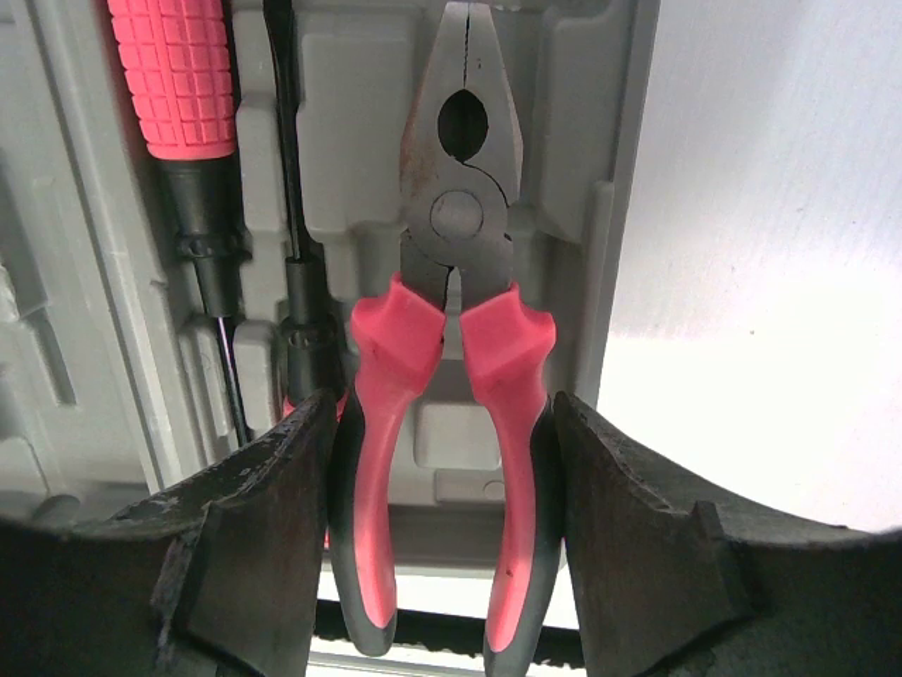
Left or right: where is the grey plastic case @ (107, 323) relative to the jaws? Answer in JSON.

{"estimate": "left"}

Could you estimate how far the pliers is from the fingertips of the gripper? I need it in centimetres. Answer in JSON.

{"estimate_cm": 6.8}

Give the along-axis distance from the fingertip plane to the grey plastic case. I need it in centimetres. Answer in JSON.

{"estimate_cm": 1.6}

